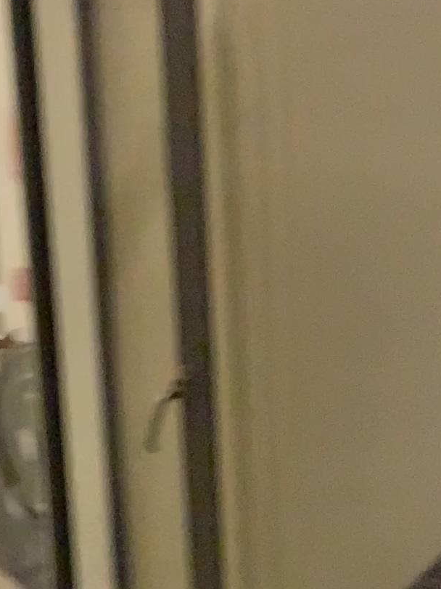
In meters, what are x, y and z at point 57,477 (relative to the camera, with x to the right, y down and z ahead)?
(-0.36, 0.40, 2.52)

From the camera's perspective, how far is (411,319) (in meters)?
2.80

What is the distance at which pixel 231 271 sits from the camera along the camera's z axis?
2.56m

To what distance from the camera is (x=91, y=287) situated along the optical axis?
3.18 m

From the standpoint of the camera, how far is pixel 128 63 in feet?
9.32

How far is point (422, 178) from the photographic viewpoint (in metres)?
2.78

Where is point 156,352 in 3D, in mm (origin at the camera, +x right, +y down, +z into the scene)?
(-150, 135, 2711)

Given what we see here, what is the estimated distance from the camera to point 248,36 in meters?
2.53

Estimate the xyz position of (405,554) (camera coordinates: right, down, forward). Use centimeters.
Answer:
(46, 64, 286)

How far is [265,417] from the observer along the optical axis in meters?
2.60

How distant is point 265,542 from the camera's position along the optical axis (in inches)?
104

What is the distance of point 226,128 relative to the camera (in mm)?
2560
